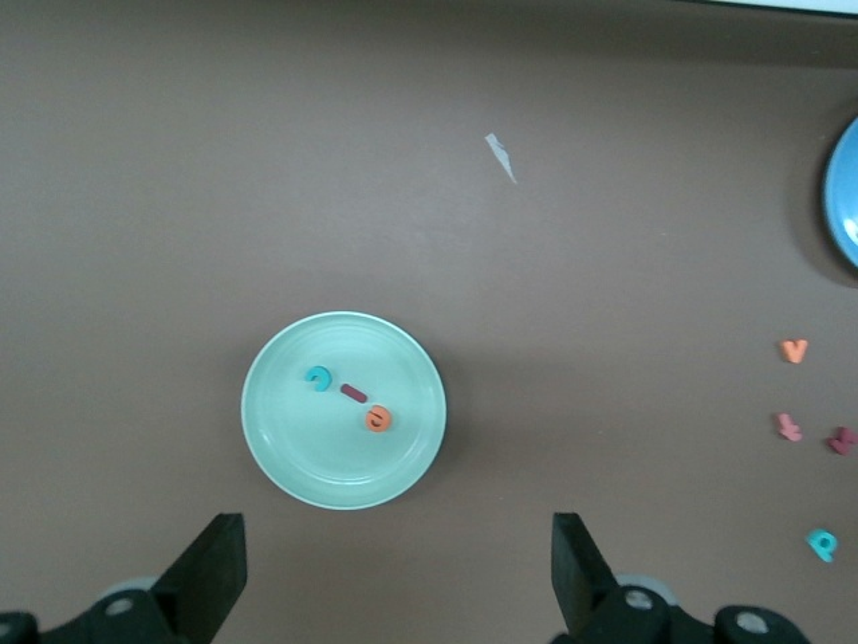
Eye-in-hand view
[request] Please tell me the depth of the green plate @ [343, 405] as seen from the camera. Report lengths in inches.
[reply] 20.6 inches
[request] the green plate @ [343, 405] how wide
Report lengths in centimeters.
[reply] 19.8 centimeters
